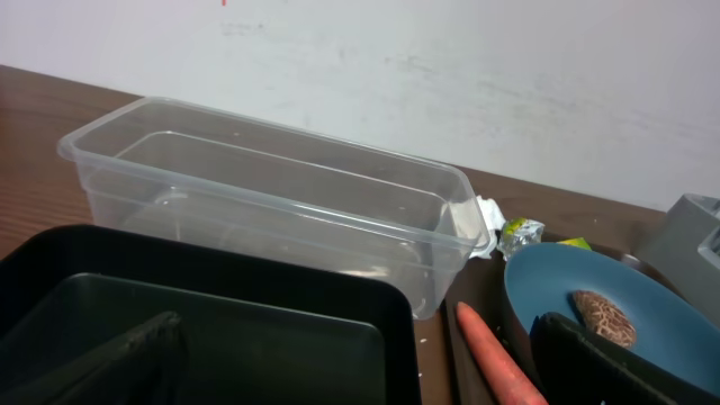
Prompt: Estimate how far from the lens the tray located at <476, 288> is. Reply in plain English.
Response: 370 millimeters from the camera.

Prompt: how much left or right till im lined up with the tray located at <476, 288>
Reply in plain English.
Response: Something like 116 millimeters to the right.

